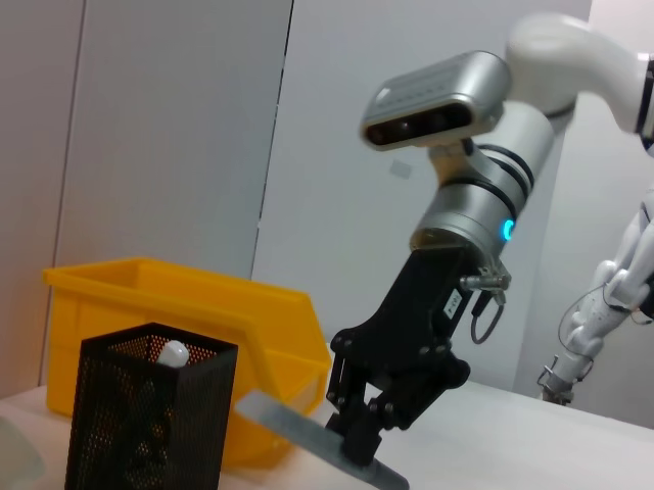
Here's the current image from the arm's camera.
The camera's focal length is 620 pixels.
The spot at (587, 392) has a depth from the camera of 257.8 centimeters.
From the lens, the spot at (615, 218) is about 250.4 centimeters away.
From where the picture was taken, the spot at (120, 414) is about 36.9 centimeters away.
